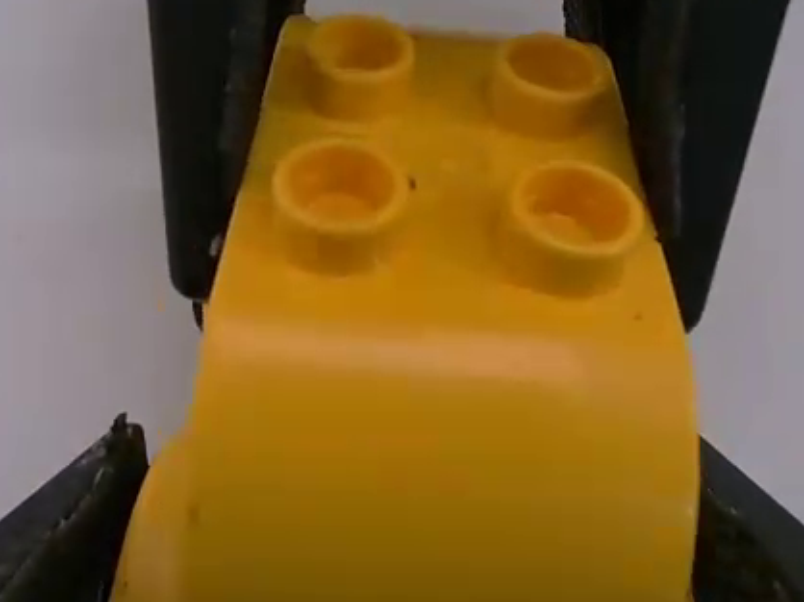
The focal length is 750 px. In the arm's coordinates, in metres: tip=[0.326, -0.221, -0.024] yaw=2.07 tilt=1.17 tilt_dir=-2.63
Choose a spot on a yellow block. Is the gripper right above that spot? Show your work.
Yellow block: at (433, 449)
Where the gripper would land: (366, 468)
Gap right in the image ≈ 0.007 m
Gap up in the image ≈ -0.015 m (measured in the arm's xy plane; from this camera angle, the point appears above the landing spot)
Image right, in the arm's axes = (cos(yaw), sin(yaw)) = (cos(2.07), sin(2.07)) = (-0.479, 0.878)
Image up, in the arm's axes = (-sin(yaw), cos(yaw)) = (-0.878, -0.479)
Move = gap right * image right + gap up * image up = 0.007 * (-0.479, 0.878) + (-0.015) * (-0.878, -0.479) = (0.010, 0.013) m
Goal = tip + move = (0.326, -0.221) + (0.010, 0.013) = (0.336, -0.208) m
Length of the move = sqrt(0.010^2 + 0.013^2) = 0.016 m
Lined up (within 0.02 m)? 0.016 < 0.02, so yes
